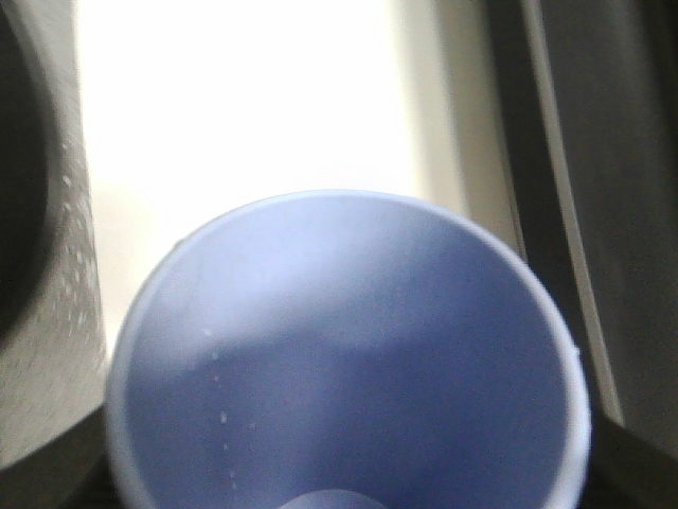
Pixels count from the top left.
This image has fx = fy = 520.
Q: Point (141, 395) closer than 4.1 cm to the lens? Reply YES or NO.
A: NO.
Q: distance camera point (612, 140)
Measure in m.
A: It's 0.257 m away.
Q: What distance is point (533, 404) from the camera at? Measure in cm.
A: Looks like 9.3 cm.
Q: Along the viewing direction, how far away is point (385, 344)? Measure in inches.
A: 5.3 in.
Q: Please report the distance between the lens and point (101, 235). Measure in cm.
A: Looks like 39.3 cm.
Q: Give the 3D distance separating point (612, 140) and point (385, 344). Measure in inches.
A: I get 7.4 in.
